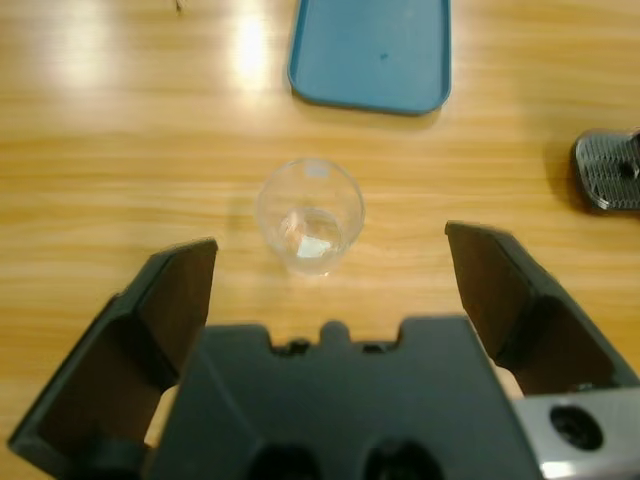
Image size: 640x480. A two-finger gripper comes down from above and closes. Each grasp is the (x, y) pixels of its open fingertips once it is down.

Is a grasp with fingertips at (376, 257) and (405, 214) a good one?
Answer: No

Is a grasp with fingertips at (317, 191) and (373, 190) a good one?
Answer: No

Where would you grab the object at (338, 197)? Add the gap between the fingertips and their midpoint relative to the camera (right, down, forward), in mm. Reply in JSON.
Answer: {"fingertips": [[275, 169], [311, 201]], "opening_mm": 41, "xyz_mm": [-27, -60, 240]}

